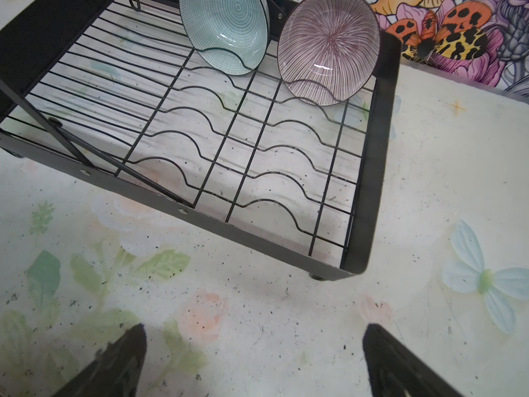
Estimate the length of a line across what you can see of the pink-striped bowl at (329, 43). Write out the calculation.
True size ≈ 11.3 cm
Edges: (277, 52), (378, 52)
Size in pixels = 378 − 277 = 101 px
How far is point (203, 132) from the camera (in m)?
0.270
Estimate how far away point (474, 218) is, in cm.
27.5
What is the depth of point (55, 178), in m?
0.254
